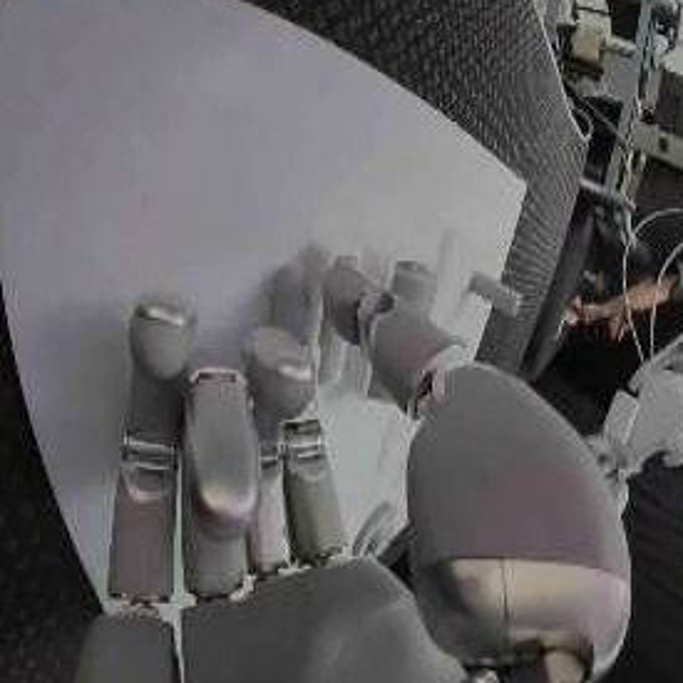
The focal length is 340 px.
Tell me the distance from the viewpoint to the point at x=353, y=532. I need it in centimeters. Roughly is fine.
I'd say 29 centimeters.
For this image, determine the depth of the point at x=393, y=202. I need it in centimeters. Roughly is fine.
Roughly 17 centimeters from the viewpoint.
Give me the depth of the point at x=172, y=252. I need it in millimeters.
Estimated at 99 millimeters.
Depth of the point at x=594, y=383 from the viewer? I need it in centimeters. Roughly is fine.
That's 210 centimeters.
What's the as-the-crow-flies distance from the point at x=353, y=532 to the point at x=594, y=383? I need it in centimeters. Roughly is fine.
approx 264 centimeters
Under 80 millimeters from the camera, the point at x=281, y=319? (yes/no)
no
